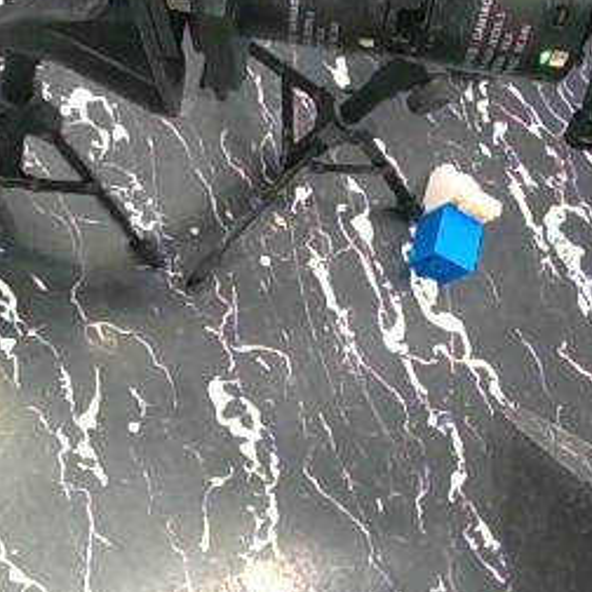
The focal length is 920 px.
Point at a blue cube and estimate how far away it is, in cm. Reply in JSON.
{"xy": [449, 238], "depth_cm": 60.1}
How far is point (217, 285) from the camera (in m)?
0.557
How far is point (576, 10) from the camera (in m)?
0.264
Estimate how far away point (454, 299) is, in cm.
63.2
